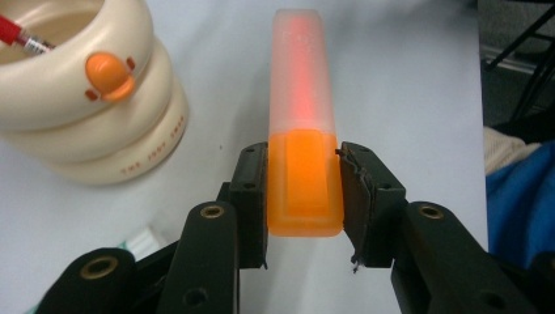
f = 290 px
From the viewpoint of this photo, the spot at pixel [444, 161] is 201 mm away.
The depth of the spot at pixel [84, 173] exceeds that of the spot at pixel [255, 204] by 97 mm.
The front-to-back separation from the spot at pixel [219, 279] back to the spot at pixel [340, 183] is 37 mm.
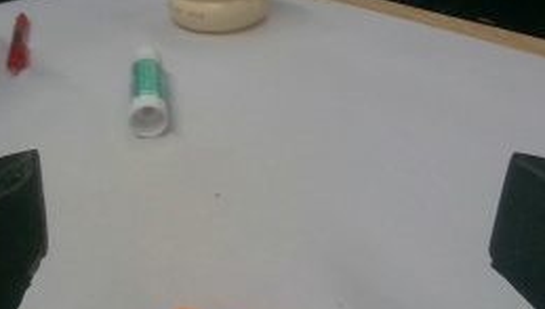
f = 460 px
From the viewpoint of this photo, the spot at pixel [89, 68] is 377 mm away.
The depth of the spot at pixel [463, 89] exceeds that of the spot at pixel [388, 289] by 152 mm.
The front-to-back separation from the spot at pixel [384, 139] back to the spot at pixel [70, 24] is 161 mm.
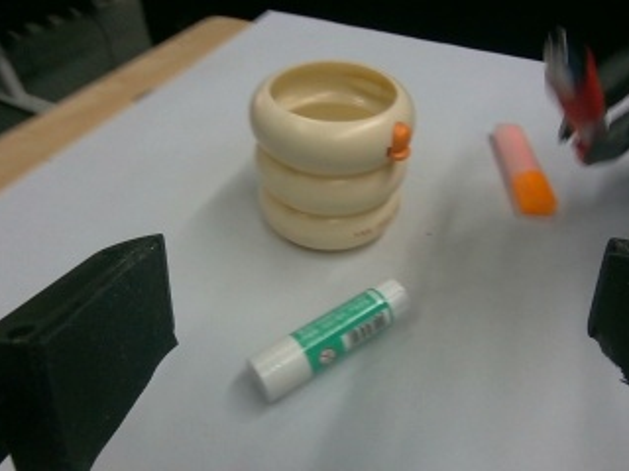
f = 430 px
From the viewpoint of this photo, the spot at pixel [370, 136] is 234 mm away.
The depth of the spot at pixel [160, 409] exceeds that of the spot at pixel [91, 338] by 159 mm.
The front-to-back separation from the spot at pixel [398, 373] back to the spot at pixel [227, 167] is 130 mm.
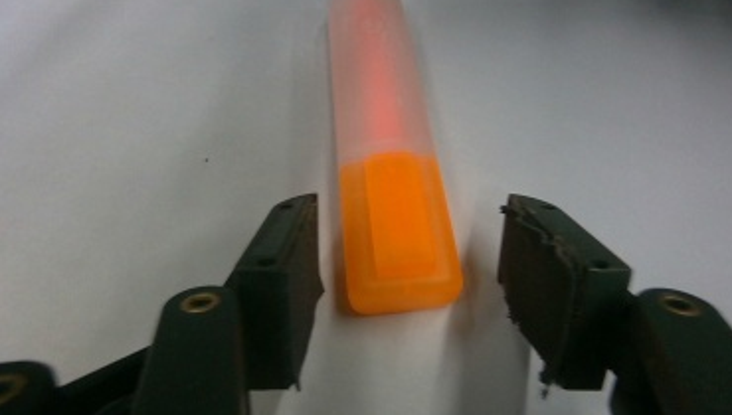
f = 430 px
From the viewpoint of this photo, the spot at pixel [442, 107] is 139 mm away.
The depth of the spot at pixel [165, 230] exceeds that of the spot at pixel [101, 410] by 58 mm.
